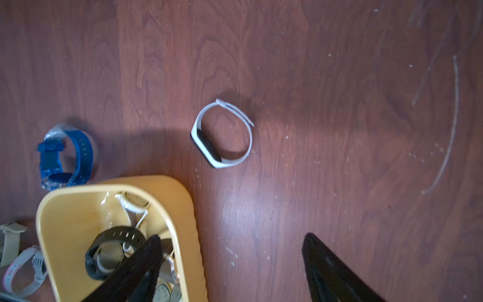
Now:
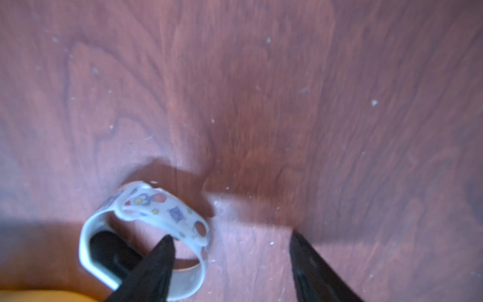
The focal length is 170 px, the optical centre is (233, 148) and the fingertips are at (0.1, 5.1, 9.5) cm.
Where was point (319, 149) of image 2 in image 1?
[307, 79]
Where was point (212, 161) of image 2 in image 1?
[257, 88]
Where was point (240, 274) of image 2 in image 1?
[269, 162]
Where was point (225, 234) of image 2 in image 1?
[261, 132]
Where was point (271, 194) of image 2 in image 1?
[285, 105]
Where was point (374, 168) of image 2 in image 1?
[335, 86]
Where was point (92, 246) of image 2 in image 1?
[196, 131]
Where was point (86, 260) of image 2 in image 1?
[194, 136]
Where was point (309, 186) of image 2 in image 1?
[304, 99]
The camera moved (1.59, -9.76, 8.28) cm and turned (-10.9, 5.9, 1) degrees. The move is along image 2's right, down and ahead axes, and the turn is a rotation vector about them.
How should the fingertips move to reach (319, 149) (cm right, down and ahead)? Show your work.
Same point in image 1: (307, 79)
Lens distortion: small, but non-square pixels can throw off triangulation
Depth by eye ~ 7.8 cm
Right of the camera = (x - centre x) * depth / focal length = (319 - 233) * 7.8 / 170 = 3.9 cm
Down from the camera = (y - centre y) * depth / focal length = (149 - 148) * 7.8 / 170 = 0.0 cm
Offset = (right, down, depth) - fingertips = (3.9, 0.0, 7.8) - (0.1, 5.1, 9.5) = (3.8, -5.1, -1.7) cm
Would closing now pinch that exact spot? no
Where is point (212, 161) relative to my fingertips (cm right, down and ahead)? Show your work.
Same point in image 1: (257, 88)
Lens distortion: small, but non-square pixels can throw off triangulation
Depth by eye ~ 8.3 cm
Right of the camera = (x - centre x) * depth / focal length = (212 - 233) * 8.3 / 170 = -1.0 cm
Down from the camera = (y - centre y) * depth / focal length = (161 - 148) * 8.3 / 170 = 0.6 cm
Offset = (right, down, depth) - fingertips = (-1.0, 0.6, 8.3) - (0.1, 5.1, 9.5) = (-1.1, -4.5, -1.2) cm
Would closing now pinch that exact spot? no
